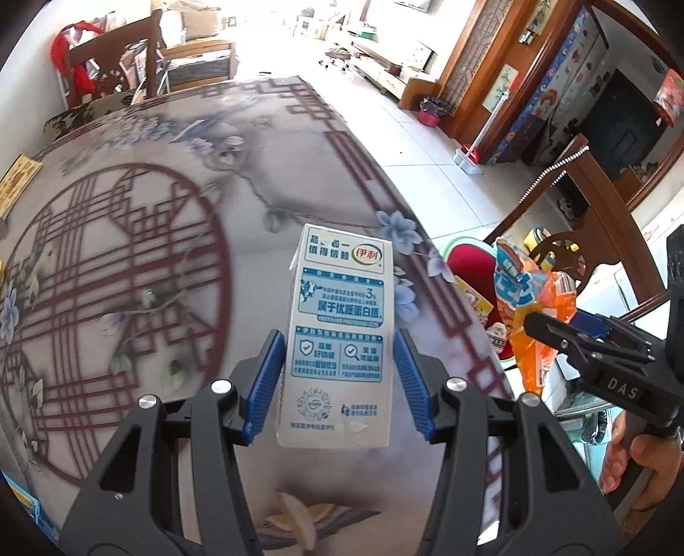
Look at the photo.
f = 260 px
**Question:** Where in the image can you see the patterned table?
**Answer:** (150, 240)

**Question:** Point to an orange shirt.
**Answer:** There isn't an orange shirt in this view.

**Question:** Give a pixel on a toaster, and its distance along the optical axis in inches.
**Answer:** This image doesn't seem to have a toaster in it.

